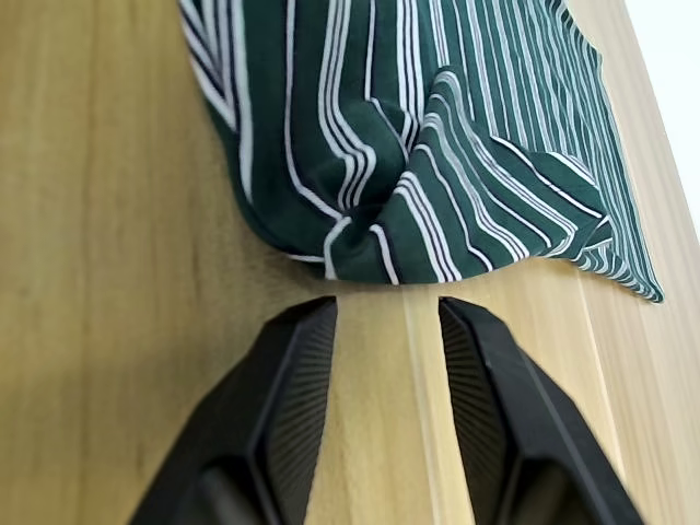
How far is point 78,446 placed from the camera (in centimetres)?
7.9

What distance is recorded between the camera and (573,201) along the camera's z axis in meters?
0.20

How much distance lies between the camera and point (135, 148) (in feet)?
0.31

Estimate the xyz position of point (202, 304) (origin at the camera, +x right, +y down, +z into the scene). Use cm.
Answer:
(-4.2, 0.7, 9.4)

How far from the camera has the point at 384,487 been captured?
0.12 meters

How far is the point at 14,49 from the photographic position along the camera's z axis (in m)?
0.09

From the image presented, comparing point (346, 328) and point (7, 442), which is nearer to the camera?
point (7, 442)

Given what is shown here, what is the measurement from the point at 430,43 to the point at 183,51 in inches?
4.53

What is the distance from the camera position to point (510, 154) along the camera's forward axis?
7.58 inches

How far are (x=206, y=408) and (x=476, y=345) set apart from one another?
0.05m

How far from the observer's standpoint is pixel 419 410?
0.429ft

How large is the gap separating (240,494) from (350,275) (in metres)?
0.07

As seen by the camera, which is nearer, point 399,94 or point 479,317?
point 479,317

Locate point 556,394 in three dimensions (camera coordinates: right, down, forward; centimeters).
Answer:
(3.8, 2.1, 6.1)

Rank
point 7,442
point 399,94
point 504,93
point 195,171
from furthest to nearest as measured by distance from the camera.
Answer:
point 504,93, point 399,94, point 195,171, point 7,442

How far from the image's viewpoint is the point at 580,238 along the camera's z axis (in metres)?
0.21

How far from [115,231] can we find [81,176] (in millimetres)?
17

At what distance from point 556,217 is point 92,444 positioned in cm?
22.9

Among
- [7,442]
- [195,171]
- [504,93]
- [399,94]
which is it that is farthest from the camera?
[504,93]

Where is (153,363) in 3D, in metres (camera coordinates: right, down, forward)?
(-0.052, 0.022, 0.087)

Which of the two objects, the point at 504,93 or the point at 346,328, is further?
the point at 504,93

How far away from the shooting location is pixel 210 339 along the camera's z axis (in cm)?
9.3

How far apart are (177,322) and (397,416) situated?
83 mm
